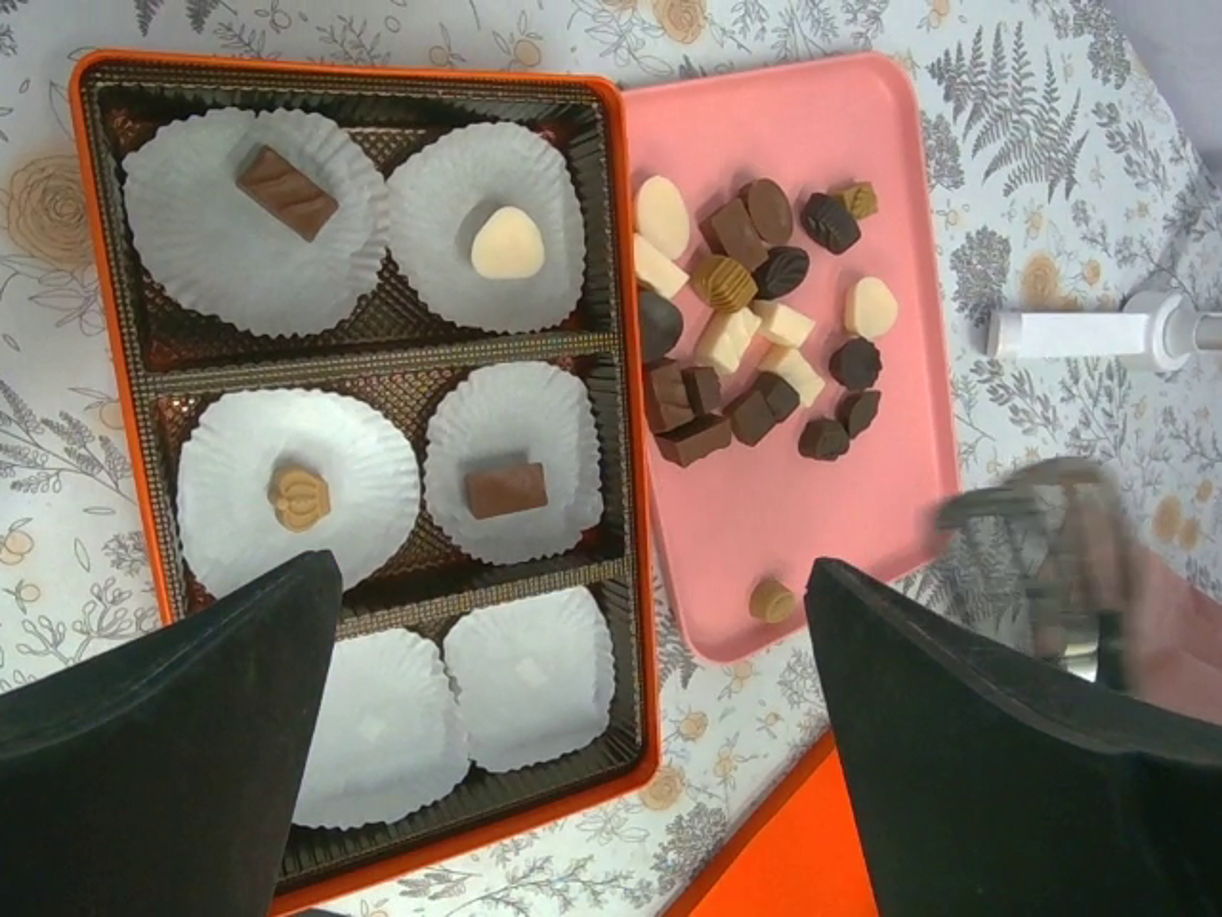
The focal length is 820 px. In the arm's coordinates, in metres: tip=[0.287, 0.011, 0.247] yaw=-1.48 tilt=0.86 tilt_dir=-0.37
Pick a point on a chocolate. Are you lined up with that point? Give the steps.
Chocolate: at (272, 182)
Where the gripper would land if lowered straight down: (339, 451)
Gap right in the picture ≈ -0.023 m
Gap up in the picture ≈ 0.108 m
Picture right, in the arm's axes = (cos(yaw), sin(yaw)) = (cos(-1.48), sin(-1.48)) = (0.091, -0.996)
Picture up, in the arm's axes = (-sin(yaw), cos(yaw)) = (0.996, 0.091)
Move = gap right × picture right + gap up × picture up = -0.023 × (0.091, -0.996) + 0.108 × (0.996, 0.091) = (0.105, 0.033) m
Goal = tip + move = (0.287, 0.011) + (0.105, 0.033) = (0.392, 0.044) m
Distance to move = √(0.105² + 0.033²) = 0.110 m
Lined up (within 0.02 m)? 0.110 ≥ 0.02, so no
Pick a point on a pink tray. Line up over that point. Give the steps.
Pink tray: at (812, 125)
Where the gripper would land if lowered straight down: (339, 451)
Gap right in the picture ≈ 0.258 m
Gap up in the picture ≈ 0.166 m
Picture right, in the arm's axes = (cos(yaw), sin(yaw)) = (cos(-1.48), sin(-1.48)) = (0.091, -0.996)
Picture up, in the arm's axes = (-sin(yaw), cos(yaw)) = (0.996, 0.091)
Move = gap right × picture right + gap up × picture up = 0.258 × (0.091, -0.996) + 0.166 × (0.996, 0.091) = (0.189, -0.242) m
Goal = tip + move = (0.287, 0.011) + (0.189, -0.242) = (0.476, -0.231) m
Distance to move = √(0.189² + (-0.242)²) = 0.307 m
Lined up to begin with (within 0.02 m)? 0.307 ≥ 0.02, so no
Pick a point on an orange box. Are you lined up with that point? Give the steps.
Orange box: at (136, 90)
Where the gripper would land if lowered straight down: (339, 451)
Gap right in the picture ≈ -0.068 m
Gap up in the picture ≈ 0.132 m
Picture right, in the arm's axes = (cos(yaw), sin(yaw)) = (cos(-1.48), sin(-1.48)) = (0.091, -0.996)
Picture up, in the arm's axes = (-sin(yaw), cos(yaw)) = (0.996, 0.091)
Move = gap right × picture right + gap up × picture up = -0.068 × (0.091, -0.996) + 0.132 × (0.996, 0.091) = (0.125, 0.080) m
Goal = tip + move = (0.287, 0.011) + (0.125, 0.080) = (0.412, 0.091) m
Distance to move = √(0.125² + 0.080²) = 0.148 m
Lined up (within 0.02 m)? 0.148 ≥ 0.02, so no
